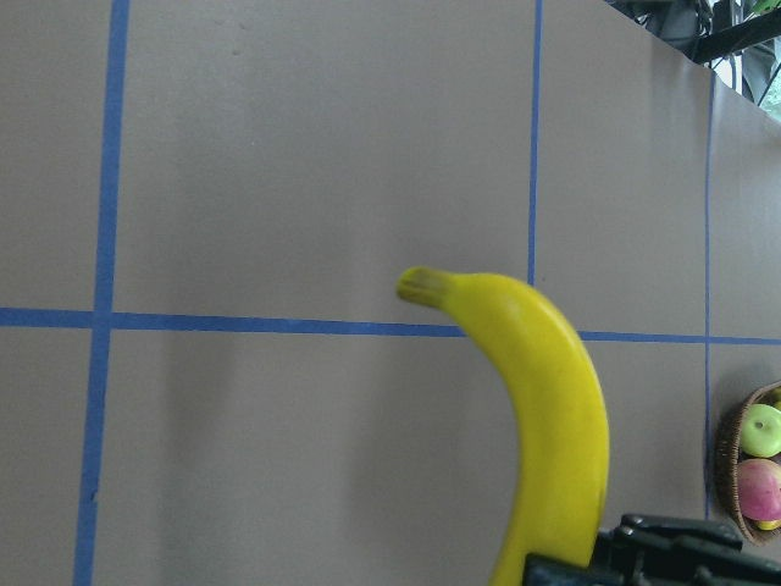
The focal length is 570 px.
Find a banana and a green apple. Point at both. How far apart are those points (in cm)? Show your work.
Banana: pixel (541, 359), depth: about 24.4 cm
Green apple: pixel (760, 432), depth: about 79.4 cm
Difference across the image: about 48.6 cm
Depth difference = 79.4 - 24.4 = 55.0 cm
Distance = sqrt(difference across the image^2 + depth difference^2) = sqrt(48.6^2 + 55.0^2) = 73.4 cm
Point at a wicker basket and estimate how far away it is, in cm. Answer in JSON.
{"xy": [727, 436], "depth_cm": 79.8}
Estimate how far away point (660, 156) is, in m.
0.744
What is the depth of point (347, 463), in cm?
43.9
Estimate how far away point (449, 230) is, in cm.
51.1
